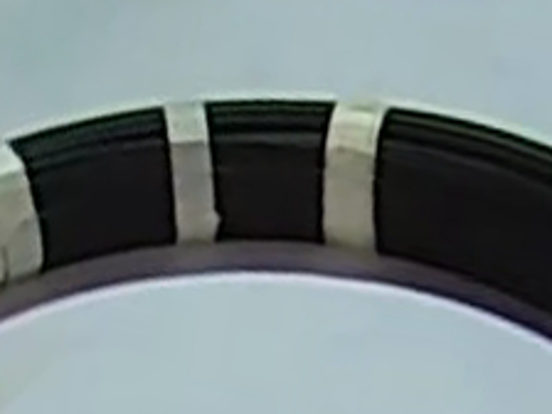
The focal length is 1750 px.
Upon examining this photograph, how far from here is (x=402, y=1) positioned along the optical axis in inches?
28.05

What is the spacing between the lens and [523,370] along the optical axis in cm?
51.5

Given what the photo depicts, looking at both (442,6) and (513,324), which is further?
(442,6)

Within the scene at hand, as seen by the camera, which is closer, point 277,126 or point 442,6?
point 277,126

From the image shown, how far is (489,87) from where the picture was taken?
0.690 meters

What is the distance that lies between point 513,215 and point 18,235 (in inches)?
5.81

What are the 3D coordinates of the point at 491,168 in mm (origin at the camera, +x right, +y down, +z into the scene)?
(63, -11, 521)

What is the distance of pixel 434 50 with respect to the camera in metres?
0.695

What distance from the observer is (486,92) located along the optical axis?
69.3cm

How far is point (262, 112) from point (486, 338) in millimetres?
97

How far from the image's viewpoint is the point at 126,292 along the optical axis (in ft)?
1.793

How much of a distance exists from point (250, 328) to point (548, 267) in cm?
9.1

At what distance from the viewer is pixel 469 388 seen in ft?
1.686

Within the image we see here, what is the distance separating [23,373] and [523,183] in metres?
0.156

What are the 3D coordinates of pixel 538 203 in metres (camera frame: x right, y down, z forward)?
(0.076, -0.001, 0.514)

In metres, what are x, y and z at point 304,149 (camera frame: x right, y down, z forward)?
(0.009, -0.018, 0.543)

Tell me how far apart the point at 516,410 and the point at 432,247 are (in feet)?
0.207

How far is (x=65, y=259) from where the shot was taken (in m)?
0.551

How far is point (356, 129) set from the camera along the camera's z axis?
1.762 ft

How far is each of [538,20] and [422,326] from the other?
0.694 feet
